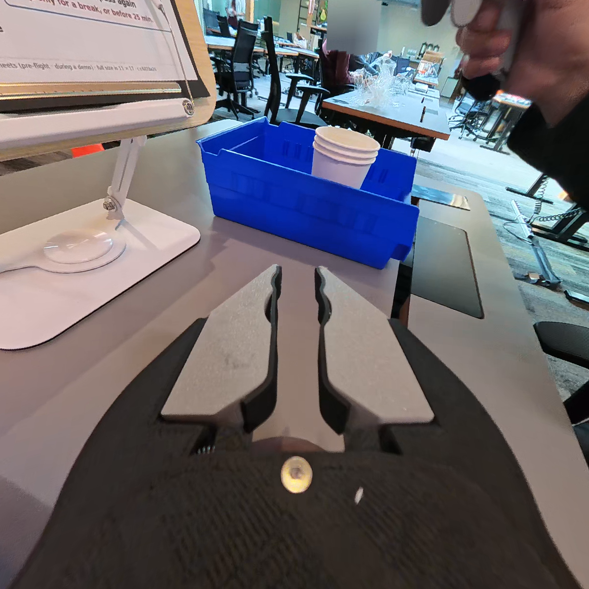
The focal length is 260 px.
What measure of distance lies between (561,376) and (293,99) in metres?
5.26

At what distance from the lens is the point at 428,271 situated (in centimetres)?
38.2

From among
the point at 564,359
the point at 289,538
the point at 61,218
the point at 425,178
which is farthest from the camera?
the point at 425,178

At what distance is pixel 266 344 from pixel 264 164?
28.6 cm

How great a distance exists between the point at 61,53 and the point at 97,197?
24.9 centimetres

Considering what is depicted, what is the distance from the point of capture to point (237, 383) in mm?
72

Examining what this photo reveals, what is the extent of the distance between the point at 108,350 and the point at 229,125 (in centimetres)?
74.8

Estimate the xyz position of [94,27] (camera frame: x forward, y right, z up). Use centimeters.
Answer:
(19.1, -14.4, 19.3)

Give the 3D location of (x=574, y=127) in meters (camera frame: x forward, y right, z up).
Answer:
(0.239, 0.265, 0.157)

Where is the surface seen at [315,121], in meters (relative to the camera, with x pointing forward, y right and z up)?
(2.096, 0.173, 1.400)

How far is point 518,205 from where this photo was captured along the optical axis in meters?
2.98

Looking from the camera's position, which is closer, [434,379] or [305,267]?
[434,379]

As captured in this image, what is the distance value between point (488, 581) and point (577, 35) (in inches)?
13.88

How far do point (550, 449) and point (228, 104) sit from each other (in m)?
4.49

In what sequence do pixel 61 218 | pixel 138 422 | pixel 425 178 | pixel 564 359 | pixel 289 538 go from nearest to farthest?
pixel 289 538
pixel 138 422
pixel 61 218
pixel 564 359
pixel 425 178

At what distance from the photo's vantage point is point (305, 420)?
0.21 metres

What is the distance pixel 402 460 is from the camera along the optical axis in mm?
52

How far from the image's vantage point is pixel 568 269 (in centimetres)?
206.2

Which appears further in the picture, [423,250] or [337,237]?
[423,250]

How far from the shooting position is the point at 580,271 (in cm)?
206.5

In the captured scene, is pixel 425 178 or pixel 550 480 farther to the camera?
pixel 425 178

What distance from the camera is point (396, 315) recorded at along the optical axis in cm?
32.9

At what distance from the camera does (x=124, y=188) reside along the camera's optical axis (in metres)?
0.32
